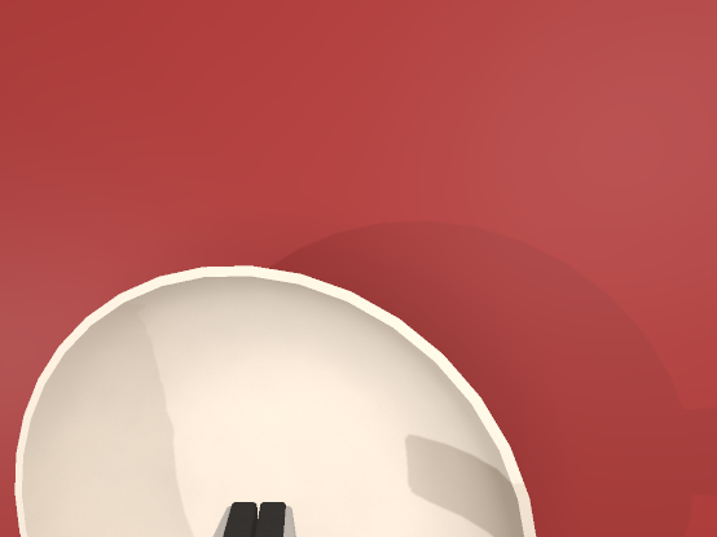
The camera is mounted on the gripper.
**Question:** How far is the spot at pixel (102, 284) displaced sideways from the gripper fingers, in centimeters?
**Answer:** From here, 7.2 cm to the left.

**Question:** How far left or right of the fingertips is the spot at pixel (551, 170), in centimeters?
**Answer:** It's 9.4 cm to the right.

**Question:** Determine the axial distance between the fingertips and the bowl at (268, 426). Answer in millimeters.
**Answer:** Roughly 47 mm ahead of the tips.

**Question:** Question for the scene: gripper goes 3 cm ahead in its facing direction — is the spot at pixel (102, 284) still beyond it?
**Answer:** yes

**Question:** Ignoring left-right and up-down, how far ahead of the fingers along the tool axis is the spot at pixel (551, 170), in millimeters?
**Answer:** Roughly 31 mm ahead of the tips.

